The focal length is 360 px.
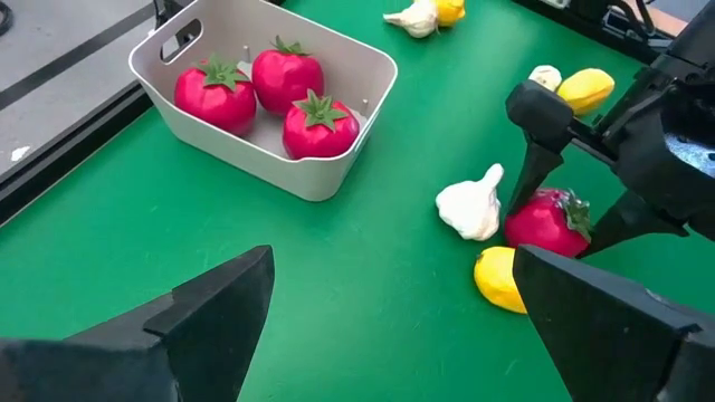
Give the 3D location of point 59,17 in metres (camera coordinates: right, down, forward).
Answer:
(-1.298, -0.810, 1.547)

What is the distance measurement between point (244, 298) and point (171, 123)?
0.959ft

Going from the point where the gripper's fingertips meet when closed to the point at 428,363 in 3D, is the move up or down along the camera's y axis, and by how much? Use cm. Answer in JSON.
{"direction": "down", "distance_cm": 10.8}

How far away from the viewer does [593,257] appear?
0.360m

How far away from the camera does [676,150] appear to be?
206mm

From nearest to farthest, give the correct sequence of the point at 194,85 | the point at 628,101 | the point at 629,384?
the point at 629,384 → the point at 628,101 → the point at 194,85

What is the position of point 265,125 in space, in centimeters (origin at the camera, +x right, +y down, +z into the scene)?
(-9.7, -8.1, 36.9)

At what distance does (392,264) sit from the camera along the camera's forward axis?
0.324m

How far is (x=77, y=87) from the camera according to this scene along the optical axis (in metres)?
1.387

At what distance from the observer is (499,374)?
0.960ft

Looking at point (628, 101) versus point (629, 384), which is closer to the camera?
point (629, 384)

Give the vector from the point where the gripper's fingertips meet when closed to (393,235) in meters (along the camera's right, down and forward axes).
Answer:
(0.021, 0.009, 0.228)

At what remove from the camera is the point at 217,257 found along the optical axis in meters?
0.302

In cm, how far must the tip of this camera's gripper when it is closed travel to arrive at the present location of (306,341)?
20.0

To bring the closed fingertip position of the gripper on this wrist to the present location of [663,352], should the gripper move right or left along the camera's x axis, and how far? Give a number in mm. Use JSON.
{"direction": "right", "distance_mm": 41}

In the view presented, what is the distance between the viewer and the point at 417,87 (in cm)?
43.8

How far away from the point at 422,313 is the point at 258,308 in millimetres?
235

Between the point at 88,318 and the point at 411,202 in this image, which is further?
the point at 411,202

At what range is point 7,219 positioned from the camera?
0.949 feet

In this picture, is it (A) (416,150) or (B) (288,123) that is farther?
(A) (416,150)

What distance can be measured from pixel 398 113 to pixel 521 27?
0.926 ft

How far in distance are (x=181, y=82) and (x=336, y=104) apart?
134 mm

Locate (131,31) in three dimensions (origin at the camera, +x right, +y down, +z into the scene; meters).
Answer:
(-1.006, -0.760, 1.571)

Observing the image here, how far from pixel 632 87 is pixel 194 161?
36.4 centimetres

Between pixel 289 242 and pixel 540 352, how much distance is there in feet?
0.769

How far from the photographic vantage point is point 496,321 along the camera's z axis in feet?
1.029

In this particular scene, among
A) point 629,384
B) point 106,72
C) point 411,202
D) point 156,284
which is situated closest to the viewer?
point 629,384
